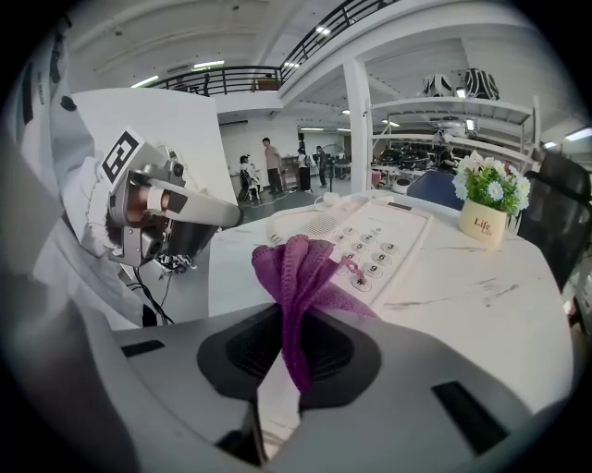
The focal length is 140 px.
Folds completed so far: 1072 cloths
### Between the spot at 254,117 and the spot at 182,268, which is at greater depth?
The spot at 254,117

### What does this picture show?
It shows a wide fisheye view over a white table with a large telephone-style keypad and a pot of flowers on it, a bulky mechanical device to the left, and a big room with people standing in the background.

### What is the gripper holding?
A purple cloth

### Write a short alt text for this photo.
A robot gripper works at a white table in a large indoor workspace with people in the background.

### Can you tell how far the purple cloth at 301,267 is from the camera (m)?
0.100 m

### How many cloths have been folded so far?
So far, 1072 cloths have been folded.

